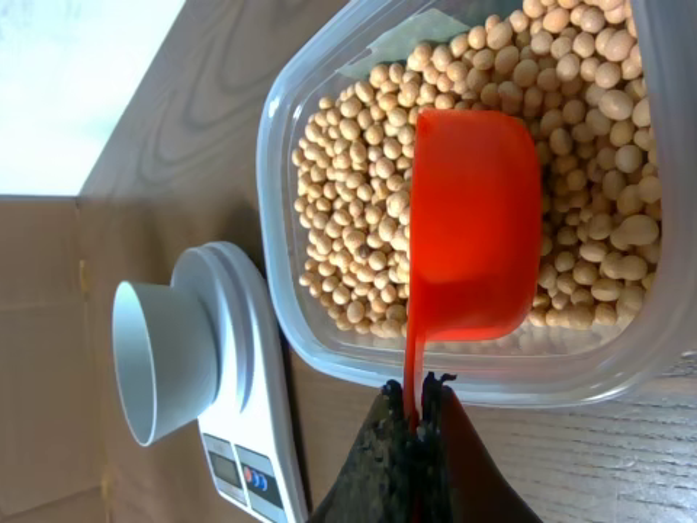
Input: Please say distance from gripper finger tip until the scoop.
Output: 52 mm
Input: Sideways move to line up with the scale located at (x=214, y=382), please.
Output: left 136 mm
Input: how much further forward from the jaw tips to the scale
Output: 196 mm
